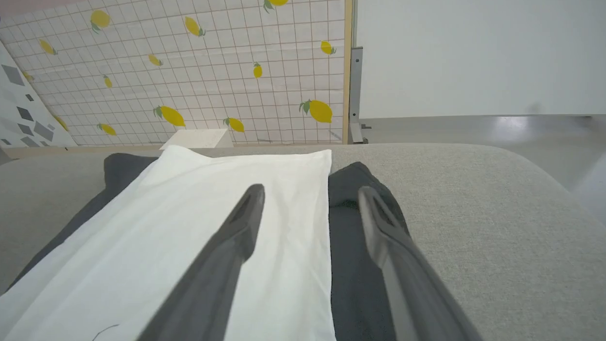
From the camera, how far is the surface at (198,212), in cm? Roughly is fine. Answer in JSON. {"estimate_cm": 29}
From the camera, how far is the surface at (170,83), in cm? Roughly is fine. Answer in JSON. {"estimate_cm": 87}
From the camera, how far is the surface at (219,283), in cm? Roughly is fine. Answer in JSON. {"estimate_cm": 6}
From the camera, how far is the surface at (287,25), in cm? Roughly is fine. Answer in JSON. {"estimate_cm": 71}
